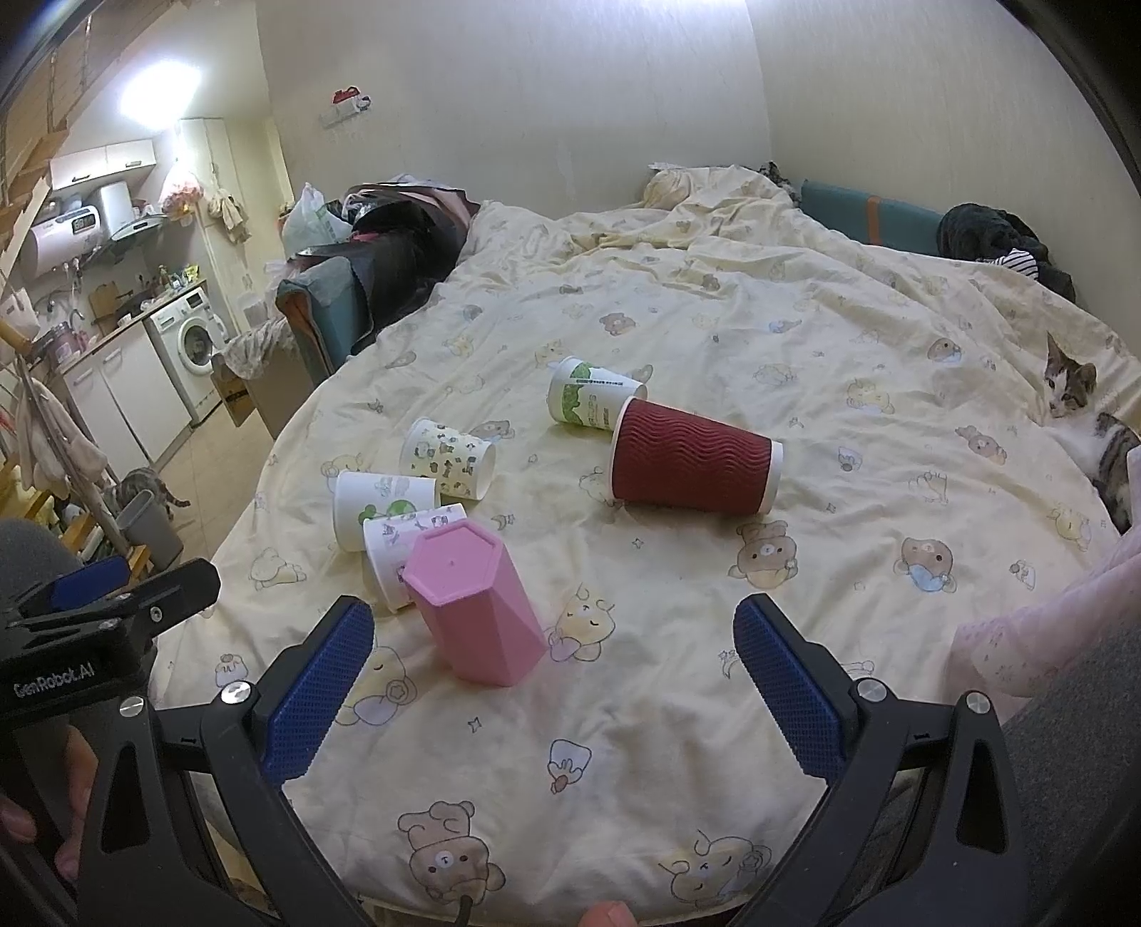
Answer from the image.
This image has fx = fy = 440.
Dragging both straight at the camera, does the dark red ribbed cup near column 675, row 458 reach it after the pink hexagonal cup near column 461, row 577?
yes

If the pink hexagonal cup near column 461, row 577 tows the dark red ribbed cup near column 675, row 458 behind it, which way is the pair heading in the image, right or left?
left

Of the pink hexagonal cup near column 461, row 577 and the dark red ribbed cup near column 675, row 458, how many sit further left in the photo than the dark red ribbed cup near column 675, row 458: one or none?
one

